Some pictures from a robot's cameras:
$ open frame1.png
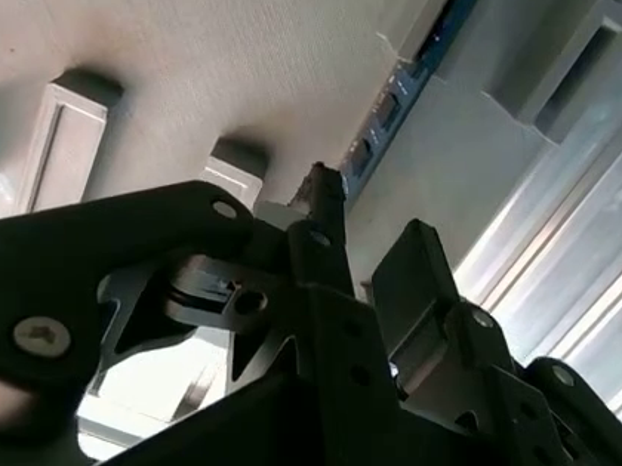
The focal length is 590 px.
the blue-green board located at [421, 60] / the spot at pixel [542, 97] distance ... 0.033 m.
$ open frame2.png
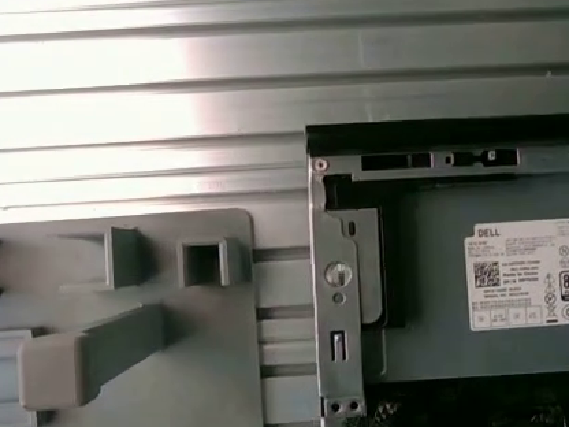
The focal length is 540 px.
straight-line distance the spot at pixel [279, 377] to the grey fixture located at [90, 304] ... 0.136 m.
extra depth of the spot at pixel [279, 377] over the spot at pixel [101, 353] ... 0.112 m.
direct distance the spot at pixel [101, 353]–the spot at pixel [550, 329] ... 0.198 m.
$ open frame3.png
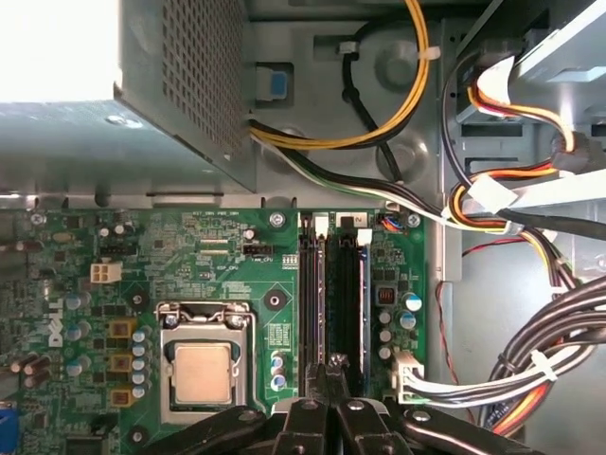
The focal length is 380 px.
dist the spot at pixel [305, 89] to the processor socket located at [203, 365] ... 0.161 m.
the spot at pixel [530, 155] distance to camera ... 0.204 m.
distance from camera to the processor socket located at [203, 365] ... 0.197 m.
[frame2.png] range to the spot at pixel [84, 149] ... 0.388 m.
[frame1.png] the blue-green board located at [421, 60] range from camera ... 0.149 m.
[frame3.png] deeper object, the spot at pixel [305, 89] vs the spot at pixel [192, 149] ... The spot at pixel [305, 89].
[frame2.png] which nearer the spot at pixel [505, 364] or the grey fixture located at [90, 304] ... The spot at pixel [505, 364].
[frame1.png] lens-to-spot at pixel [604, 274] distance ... 0.208 m.
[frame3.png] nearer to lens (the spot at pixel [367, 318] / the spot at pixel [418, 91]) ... The spot at pixel [418, 91].
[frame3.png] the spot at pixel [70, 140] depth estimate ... 0.091 m.
